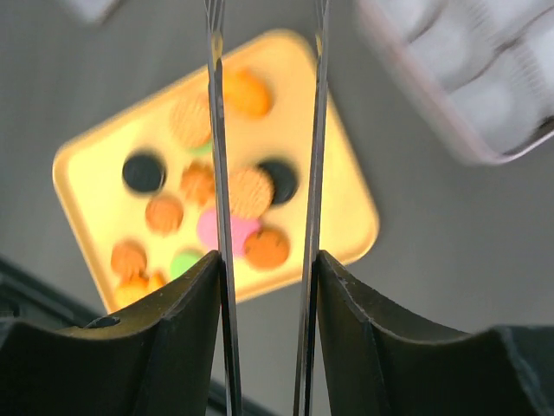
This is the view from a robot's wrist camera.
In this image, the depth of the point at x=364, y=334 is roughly 7 cm.
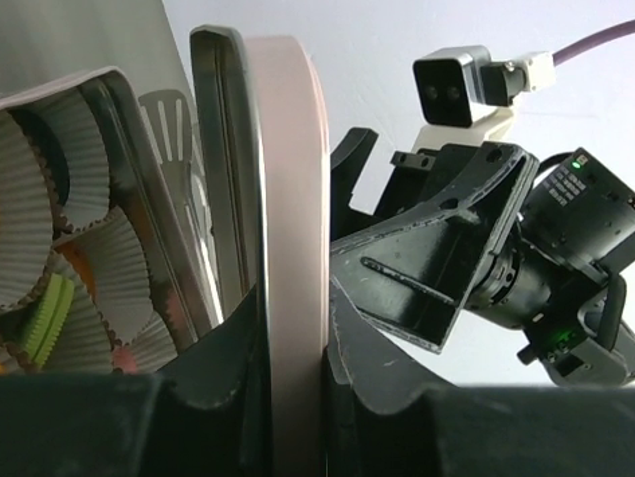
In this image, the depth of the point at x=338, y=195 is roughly 33 cm.
